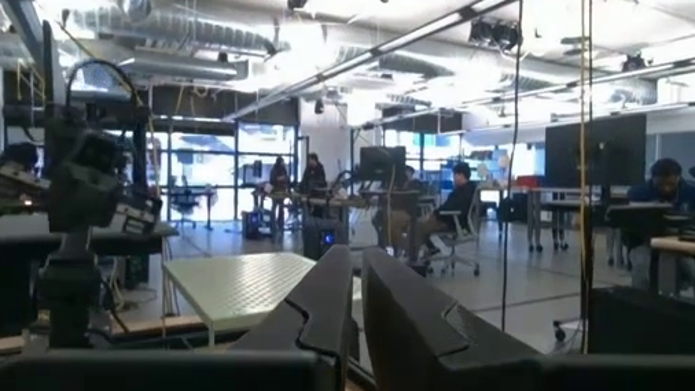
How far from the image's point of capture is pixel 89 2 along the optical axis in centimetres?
366.7

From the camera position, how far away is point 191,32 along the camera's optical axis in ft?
13.176

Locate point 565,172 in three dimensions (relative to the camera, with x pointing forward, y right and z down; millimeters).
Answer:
(3121, 1477, -161)

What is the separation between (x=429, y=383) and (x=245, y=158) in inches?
202.54

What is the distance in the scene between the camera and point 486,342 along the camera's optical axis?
0.063m

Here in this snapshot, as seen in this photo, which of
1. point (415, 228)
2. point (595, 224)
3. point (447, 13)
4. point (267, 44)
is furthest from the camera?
point (415, 228)

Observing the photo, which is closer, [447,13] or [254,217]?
[447,13]

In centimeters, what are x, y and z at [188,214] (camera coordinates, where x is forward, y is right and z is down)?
(481.8, -175.2, 21.0)

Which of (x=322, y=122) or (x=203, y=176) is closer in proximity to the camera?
(x=203, y=176)

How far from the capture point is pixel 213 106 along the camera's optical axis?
5009 millimetres

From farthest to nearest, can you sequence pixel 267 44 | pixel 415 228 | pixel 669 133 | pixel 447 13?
1. pixel 669 133
2. pixel 415 228
3. pixel 267 44
4. pixel 447 13

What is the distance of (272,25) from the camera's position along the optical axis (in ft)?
14.252

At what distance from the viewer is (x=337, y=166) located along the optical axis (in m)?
5.274

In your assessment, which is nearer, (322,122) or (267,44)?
(267,44)

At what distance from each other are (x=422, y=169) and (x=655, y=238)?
9.930 feet

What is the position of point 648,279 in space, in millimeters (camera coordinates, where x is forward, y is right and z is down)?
(2662, 1726, 479)

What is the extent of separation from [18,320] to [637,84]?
597.8cm

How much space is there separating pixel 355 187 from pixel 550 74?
2.578m

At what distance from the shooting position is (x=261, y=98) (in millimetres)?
5070

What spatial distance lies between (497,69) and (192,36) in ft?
10.984

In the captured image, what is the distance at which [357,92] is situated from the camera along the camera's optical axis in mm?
5351

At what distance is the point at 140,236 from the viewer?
566 mm

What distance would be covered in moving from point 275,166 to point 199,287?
14.965 ft
